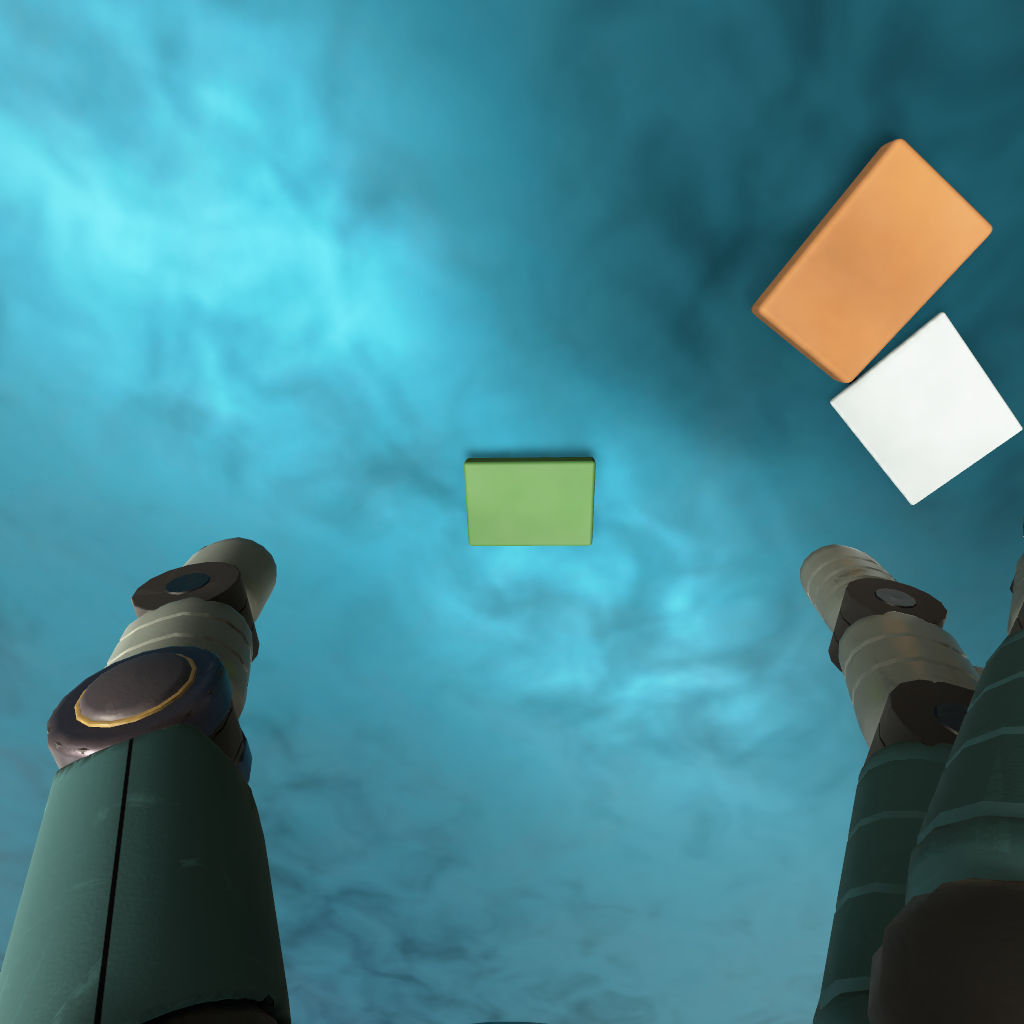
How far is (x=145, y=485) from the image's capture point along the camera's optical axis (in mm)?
291

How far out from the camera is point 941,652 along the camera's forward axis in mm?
132

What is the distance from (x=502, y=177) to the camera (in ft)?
0.74

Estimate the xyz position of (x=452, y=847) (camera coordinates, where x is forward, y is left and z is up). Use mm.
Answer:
(404, 48, -268)

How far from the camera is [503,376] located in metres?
0.26

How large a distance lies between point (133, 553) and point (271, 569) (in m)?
0.17

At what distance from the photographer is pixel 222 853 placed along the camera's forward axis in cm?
8.7

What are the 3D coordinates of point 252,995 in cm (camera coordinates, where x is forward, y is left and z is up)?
(7.2, 3.7, -6.9)

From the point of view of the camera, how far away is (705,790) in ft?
1.21

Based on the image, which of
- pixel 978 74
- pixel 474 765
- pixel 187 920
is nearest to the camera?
pixel 187 920

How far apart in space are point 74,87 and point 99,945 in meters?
0.32

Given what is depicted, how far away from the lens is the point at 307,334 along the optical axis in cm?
25.5

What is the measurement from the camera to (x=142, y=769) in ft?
0.32

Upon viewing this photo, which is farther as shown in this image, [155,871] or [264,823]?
[264,823]

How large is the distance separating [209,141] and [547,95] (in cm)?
15.0

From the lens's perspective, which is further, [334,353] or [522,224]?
[334,353]

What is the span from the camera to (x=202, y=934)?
7.4cm

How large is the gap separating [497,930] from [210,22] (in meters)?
0.63

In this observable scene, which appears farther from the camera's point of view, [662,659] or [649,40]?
[662,659]

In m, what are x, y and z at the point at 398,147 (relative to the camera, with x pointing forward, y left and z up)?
(0.222, 0.050, 0.160)

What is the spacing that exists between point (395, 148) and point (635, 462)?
18.5cm

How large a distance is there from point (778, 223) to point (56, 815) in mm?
307

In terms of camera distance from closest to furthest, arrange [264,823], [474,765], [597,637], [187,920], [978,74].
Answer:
[187,920] → [978,74] → [597,637] → [474,765] → [264,823]
